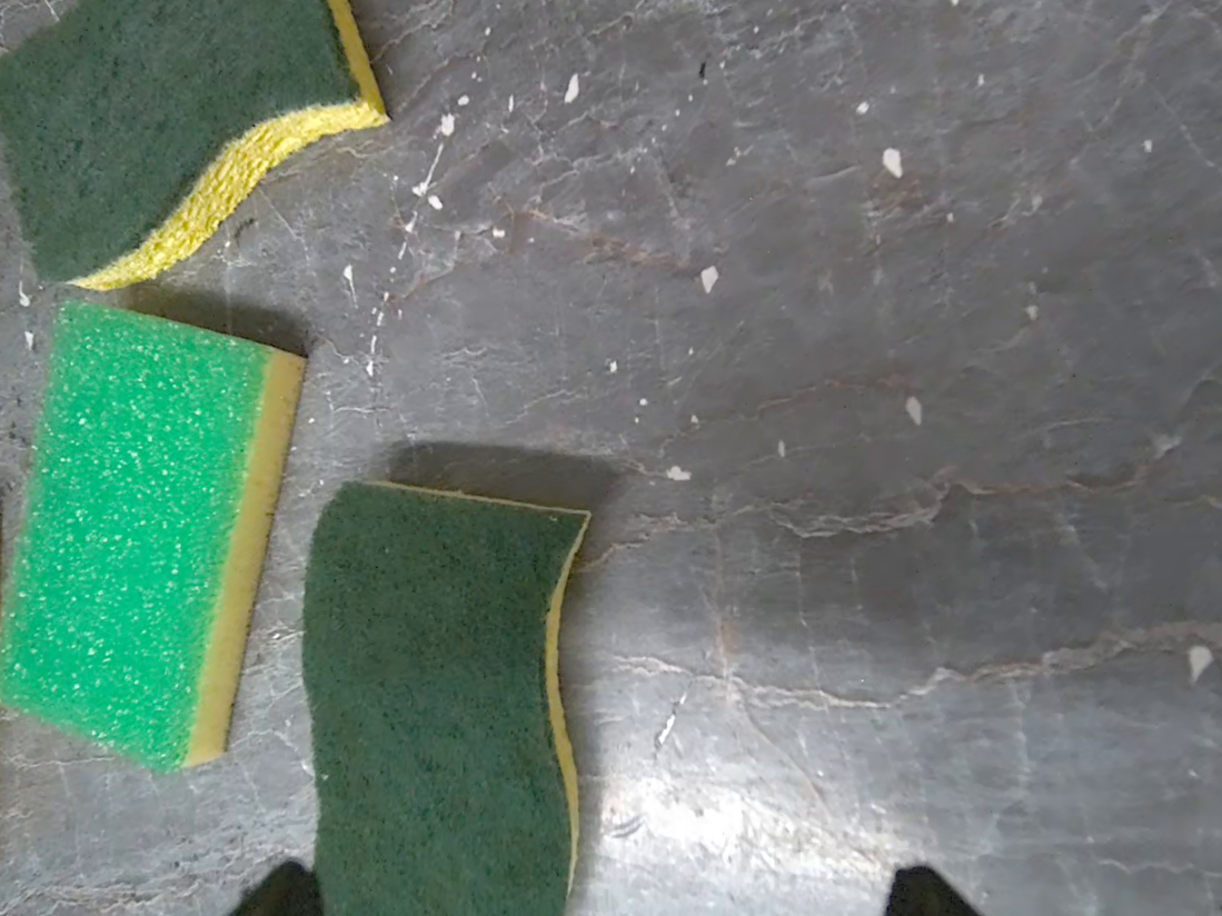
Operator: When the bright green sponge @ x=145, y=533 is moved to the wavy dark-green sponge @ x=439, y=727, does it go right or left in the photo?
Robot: right
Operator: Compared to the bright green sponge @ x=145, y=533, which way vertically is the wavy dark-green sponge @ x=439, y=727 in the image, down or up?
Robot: down
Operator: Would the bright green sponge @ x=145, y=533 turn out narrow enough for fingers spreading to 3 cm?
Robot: no
